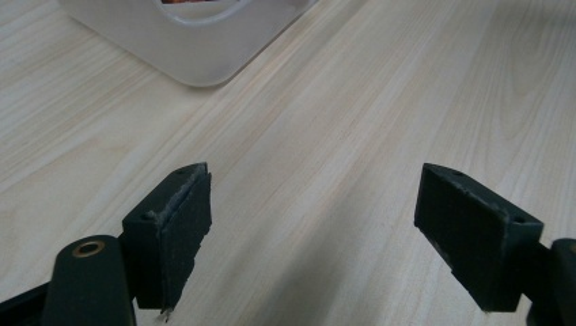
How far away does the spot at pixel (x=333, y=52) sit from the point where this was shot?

7.9 inches.

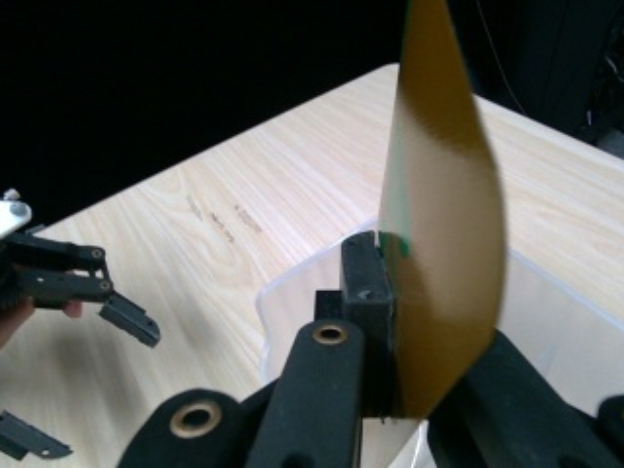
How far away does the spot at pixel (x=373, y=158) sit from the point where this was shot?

17.6 inches.

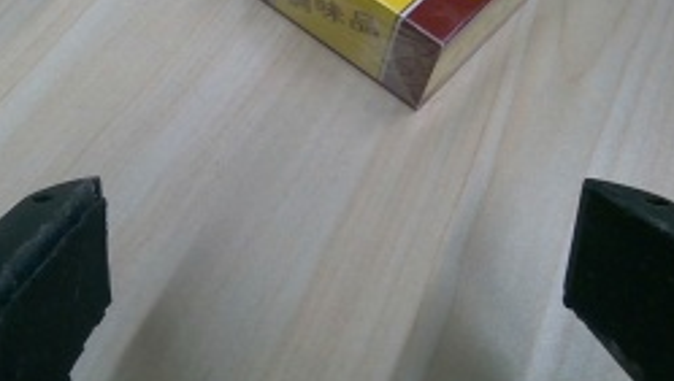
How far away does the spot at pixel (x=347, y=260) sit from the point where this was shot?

4.9 inches.

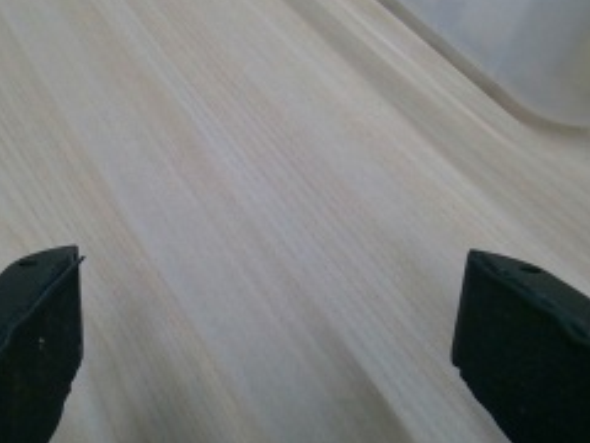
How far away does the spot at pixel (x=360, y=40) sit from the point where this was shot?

7.5 inches.

